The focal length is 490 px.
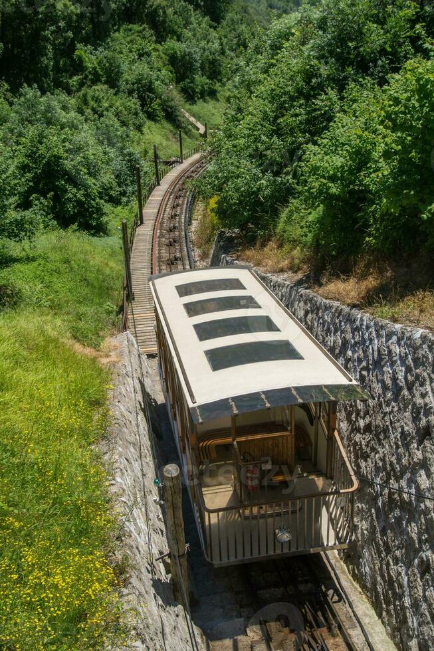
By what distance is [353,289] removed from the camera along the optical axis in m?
9.78

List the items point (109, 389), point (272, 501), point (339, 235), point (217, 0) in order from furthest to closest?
1. point (217, 0)
2. point (339, 235)
3. point (109, 389)
4. point (272, 501)

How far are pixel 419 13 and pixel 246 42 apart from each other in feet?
200

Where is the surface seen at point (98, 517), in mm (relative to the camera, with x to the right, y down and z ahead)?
(-1402, 2273, 5809)

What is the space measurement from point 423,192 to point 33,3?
39.3 meters

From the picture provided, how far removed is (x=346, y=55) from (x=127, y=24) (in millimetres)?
54030

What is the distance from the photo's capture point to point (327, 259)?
11688 millimetres

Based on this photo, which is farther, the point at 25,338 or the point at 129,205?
the point at 129,205

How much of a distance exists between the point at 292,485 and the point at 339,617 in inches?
84.0

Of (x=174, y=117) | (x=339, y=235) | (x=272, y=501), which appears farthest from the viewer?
(x=174, y=117)

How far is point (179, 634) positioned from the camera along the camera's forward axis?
19.7ft

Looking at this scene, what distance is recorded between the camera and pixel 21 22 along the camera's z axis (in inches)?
1439

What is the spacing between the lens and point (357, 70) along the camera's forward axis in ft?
53.9

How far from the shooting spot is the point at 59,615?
14.8 feet

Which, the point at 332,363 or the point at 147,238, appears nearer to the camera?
the point at 332,363

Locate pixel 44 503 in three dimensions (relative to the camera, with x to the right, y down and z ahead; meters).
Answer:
(-2.00, 2.07, 5.70)

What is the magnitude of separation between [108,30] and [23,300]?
2009 inches

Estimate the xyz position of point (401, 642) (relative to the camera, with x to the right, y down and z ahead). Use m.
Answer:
(2.59, 4.46, 6.89)

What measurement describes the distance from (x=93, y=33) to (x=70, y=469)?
56.4 metres

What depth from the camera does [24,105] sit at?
2905 centimetres

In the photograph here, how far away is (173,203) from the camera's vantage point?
3419 cm

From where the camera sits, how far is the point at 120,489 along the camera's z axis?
6566 millimetres

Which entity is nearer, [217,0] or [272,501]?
[272,501]
